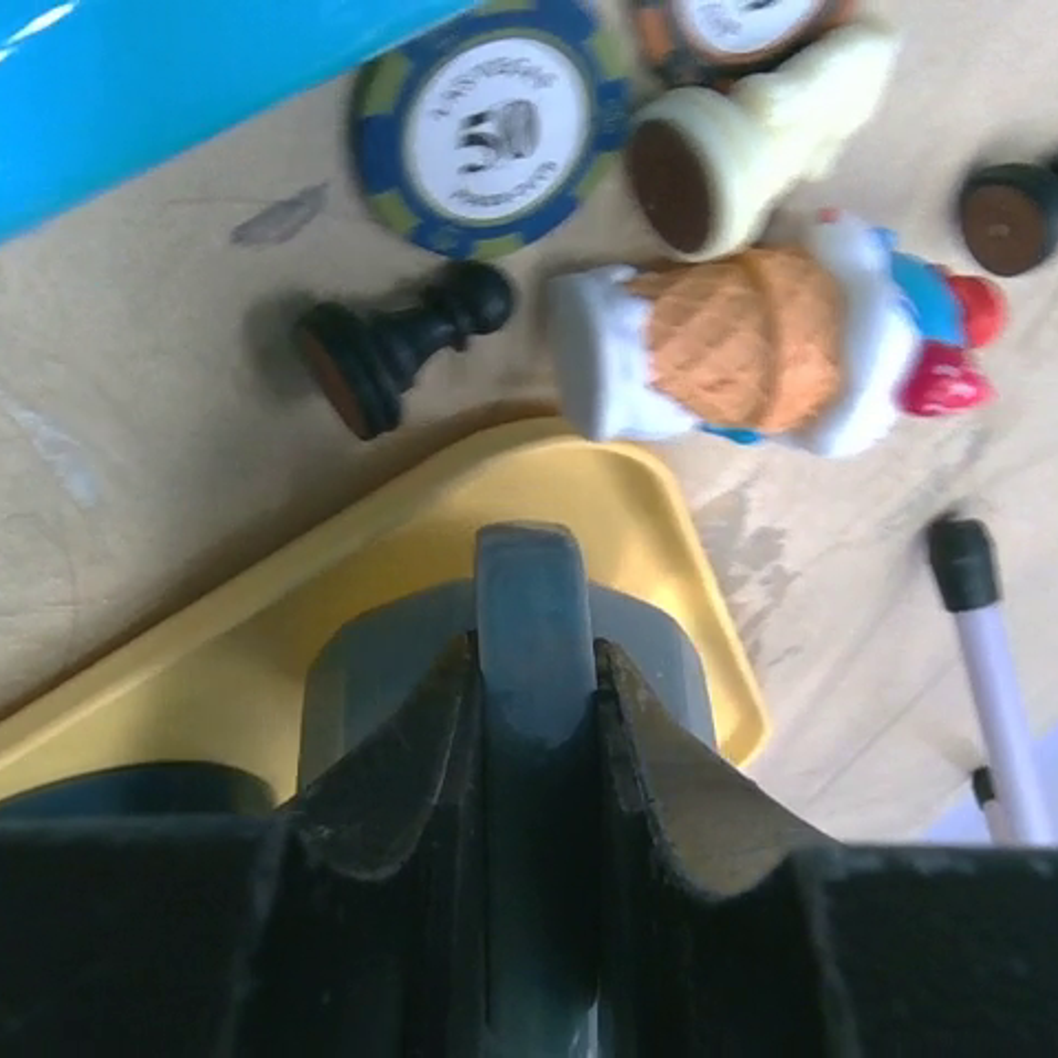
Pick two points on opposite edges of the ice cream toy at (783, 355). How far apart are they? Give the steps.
Real size ≈ 3.5 cm
Endpoints: (756, 247), (806, 448)
Apparent size = sqrt((806 - 756)^2 + (448 - 247)^2) = 207 px
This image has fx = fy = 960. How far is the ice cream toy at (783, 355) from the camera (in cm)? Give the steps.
Distance = focal length * real size / apparent size = 960 * 3.5 / 207 = 16.2 cm
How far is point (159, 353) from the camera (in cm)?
13.8
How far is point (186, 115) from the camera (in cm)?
8.8
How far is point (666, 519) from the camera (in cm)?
20.9
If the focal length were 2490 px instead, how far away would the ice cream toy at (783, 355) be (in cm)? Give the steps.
Distance = focal length * real size / apparent size = 2490 * 3.5 / 207 = 42.1 cm
